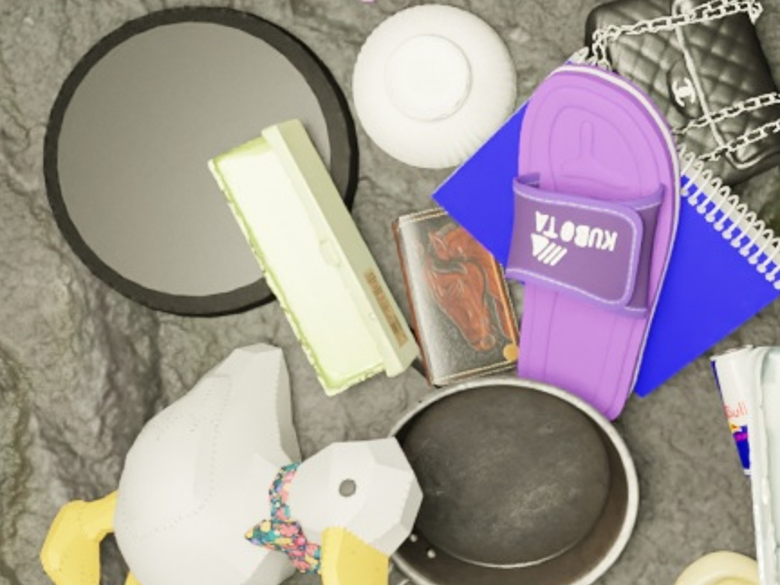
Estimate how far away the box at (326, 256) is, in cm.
113.7
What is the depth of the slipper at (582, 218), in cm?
109.1
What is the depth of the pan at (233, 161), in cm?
118.5
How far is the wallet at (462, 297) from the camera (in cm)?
118.3
